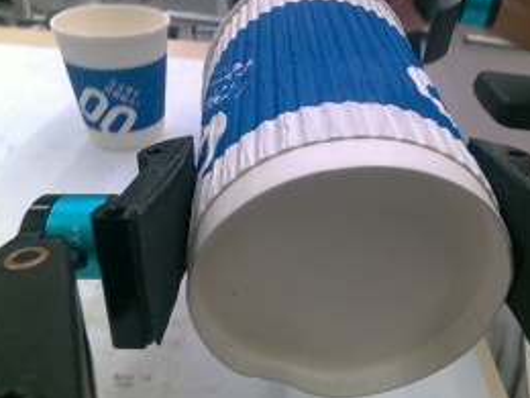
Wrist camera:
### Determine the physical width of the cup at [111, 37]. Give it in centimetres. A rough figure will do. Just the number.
6

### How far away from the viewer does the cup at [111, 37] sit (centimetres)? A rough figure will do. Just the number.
28

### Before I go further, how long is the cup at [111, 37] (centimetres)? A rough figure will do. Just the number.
11

